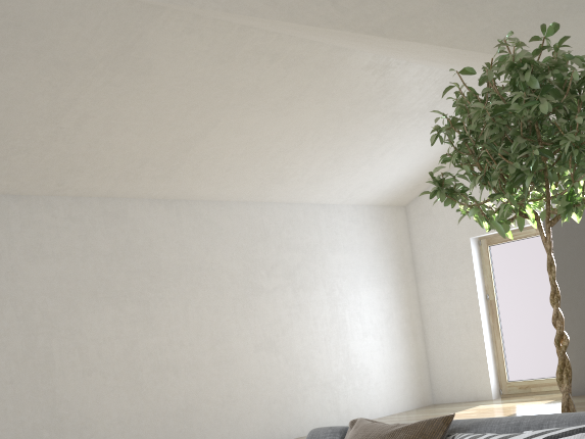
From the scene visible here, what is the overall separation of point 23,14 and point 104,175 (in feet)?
7.86

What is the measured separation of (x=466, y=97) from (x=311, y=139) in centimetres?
640

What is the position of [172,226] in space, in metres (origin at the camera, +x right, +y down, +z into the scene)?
(-1.25, 0.08, 9.78)

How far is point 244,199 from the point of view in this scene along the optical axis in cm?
1051

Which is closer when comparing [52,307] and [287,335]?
[52,307]

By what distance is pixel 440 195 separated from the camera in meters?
3.30

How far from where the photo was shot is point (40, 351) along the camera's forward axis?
8448mm

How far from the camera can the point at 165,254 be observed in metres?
9.65

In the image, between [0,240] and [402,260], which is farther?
[402,260]

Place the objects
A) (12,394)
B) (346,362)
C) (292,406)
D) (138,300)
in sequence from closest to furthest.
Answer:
1. (12,394)
2. (138,300)
3. (292,406)
4. (346,362)

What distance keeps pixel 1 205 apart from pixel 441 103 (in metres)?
4.77

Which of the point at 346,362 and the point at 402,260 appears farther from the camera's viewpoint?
the point at 402,260

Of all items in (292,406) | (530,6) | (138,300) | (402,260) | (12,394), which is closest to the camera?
(530,6)

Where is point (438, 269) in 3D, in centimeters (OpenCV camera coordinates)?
(197, 66, 1218)

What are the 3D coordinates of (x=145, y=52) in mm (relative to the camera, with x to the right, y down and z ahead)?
(-1141, -1291, 7592)

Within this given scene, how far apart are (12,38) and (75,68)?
2.07 ft

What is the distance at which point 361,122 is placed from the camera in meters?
9.97

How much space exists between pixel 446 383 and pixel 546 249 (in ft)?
29.9

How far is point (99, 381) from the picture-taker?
8.78 meters

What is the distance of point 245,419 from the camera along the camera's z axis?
9895 millimetres

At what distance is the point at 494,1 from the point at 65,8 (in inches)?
118

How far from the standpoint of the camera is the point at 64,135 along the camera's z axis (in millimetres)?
8140

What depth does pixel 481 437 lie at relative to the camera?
2748 mm
